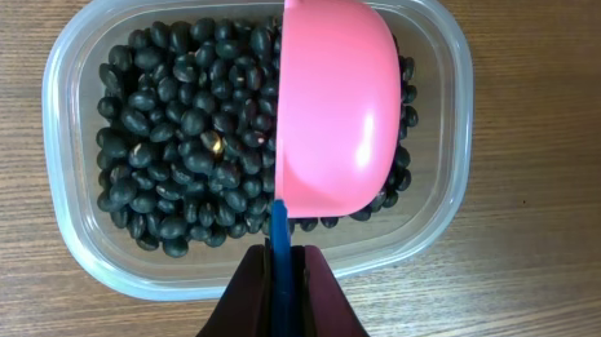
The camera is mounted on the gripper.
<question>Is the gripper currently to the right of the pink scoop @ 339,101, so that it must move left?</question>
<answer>no</answer>
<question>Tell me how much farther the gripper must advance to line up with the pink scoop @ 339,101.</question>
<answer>~0.033 meters</answer>
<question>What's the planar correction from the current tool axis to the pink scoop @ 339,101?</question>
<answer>right 0.015 meters / up 0.027 meters</answer>
